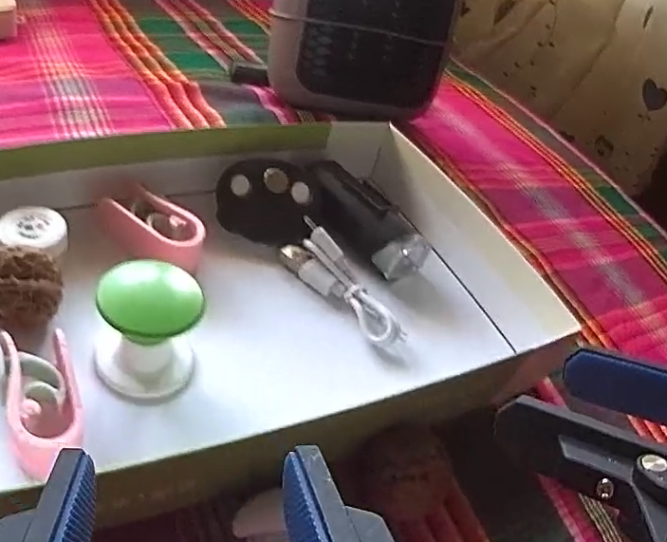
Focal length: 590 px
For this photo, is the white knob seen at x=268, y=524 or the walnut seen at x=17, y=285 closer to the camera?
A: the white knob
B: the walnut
A
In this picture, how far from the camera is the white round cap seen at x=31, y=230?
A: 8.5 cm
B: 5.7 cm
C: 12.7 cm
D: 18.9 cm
D
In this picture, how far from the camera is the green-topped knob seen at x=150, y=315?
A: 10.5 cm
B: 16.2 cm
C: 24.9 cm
B
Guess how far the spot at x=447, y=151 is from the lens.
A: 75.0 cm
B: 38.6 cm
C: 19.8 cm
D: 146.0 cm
B
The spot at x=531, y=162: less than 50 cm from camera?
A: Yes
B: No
A
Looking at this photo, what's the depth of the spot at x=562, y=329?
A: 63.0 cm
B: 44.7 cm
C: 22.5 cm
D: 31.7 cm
C
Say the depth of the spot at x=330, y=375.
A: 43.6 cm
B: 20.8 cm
B
